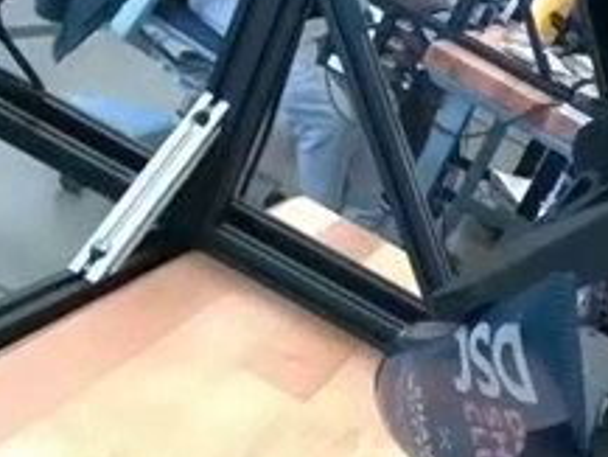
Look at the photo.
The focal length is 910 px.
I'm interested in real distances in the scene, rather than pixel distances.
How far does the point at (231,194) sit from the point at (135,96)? about 2.43 m
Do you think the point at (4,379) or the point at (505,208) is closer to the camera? the point at (4,379)
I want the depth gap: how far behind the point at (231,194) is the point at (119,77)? about 2.40 m
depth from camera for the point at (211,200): about 0.68 m
